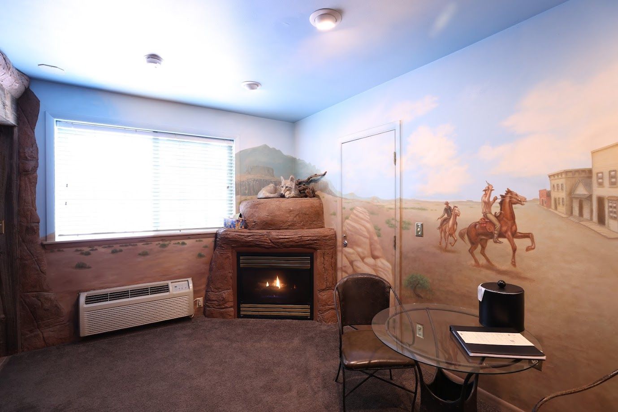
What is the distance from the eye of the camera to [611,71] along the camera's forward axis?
5.13 feet

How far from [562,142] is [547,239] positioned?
0.62m

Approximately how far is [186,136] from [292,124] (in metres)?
1.57

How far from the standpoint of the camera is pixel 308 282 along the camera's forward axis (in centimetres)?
341

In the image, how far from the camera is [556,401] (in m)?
1.71

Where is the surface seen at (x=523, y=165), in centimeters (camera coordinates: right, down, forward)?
(147, -28, 192)

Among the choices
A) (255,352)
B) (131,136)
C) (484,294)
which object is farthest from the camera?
(131,136)

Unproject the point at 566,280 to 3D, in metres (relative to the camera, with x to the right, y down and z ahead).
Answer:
(1.60, 0.46, 1.74)

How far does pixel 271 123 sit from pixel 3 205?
3.03 m

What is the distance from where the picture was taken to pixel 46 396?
2.10 m

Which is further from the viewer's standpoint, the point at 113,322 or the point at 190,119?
the point at 190,119

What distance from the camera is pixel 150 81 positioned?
284 centimetres

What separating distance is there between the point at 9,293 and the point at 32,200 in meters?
0.88

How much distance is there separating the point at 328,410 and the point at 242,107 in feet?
11.0

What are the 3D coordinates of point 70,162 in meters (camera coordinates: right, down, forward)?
(-2.57, -0.47, 3.00)

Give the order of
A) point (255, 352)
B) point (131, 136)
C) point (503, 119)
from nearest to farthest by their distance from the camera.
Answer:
point (503, 119) → point (255, 352) → point (131, 136)

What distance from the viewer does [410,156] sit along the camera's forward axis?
2650 millimetres

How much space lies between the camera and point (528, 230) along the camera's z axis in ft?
6.27

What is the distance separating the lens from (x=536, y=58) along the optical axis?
72.6 inches

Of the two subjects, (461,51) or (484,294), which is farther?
(461,51)

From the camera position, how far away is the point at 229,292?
3445mm

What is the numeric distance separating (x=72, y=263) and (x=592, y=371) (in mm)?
4316

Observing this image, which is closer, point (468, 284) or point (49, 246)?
point (468, 284)
